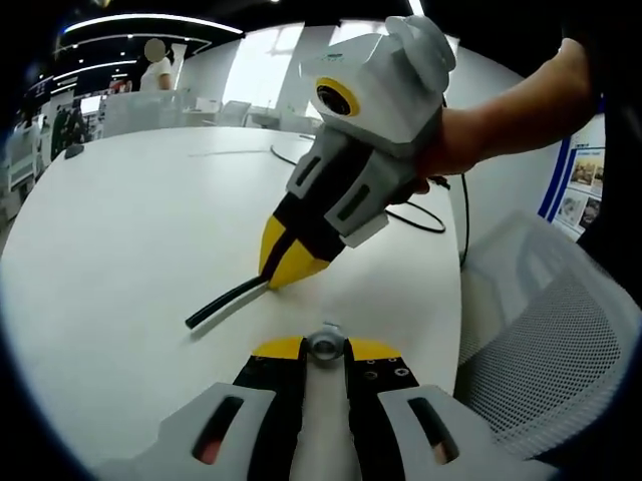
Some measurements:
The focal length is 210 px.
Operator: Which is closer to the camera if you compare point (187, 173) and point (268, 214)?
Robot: point (268, 214)
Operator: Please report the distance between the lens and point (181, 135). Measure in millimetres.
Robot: 595
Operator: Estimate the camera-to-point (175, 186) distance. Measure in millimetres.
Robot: 257
